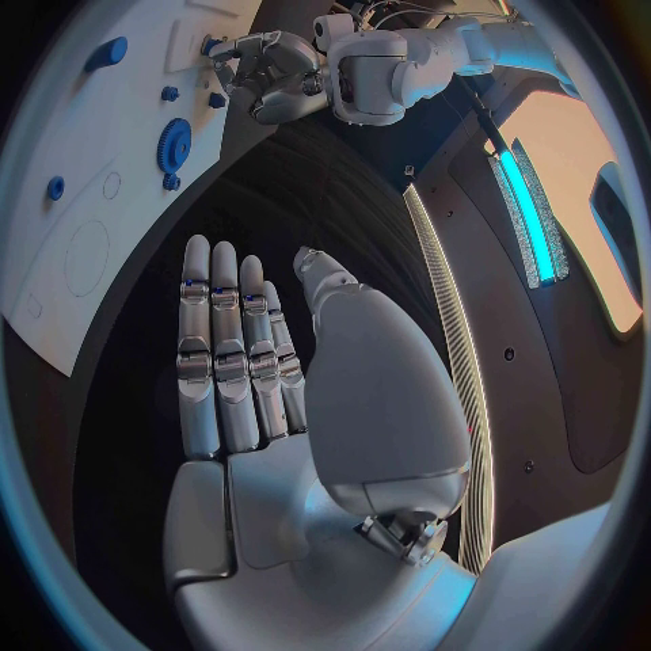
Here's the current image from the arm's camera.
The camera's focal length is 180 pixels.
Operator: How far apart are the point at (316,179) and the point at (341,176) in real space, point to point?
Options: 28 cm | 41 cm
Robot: 41 cm
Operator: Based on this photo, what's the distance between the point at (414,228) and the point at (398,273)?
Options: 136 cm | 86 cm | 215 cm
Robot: 136 cm
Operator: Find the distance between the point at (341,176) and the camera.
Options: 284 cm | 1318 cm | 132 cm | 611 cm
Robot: 132 cm
